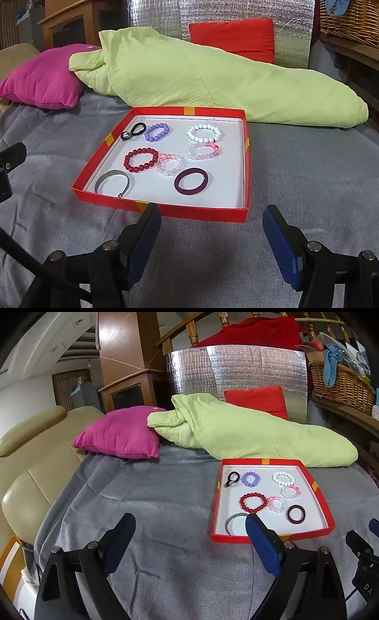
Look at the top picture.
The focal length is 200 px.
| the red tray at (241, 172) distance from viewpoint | 304 millimeters |
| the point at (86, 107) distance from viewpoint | 579 millimeters |
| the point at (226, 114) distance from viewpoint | 431 millimeters |
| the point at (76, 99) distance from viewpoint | 537 millimeters |
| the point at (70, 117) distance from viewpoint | 563 millimeters |
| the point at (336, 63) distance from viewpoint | 764 millimeters |
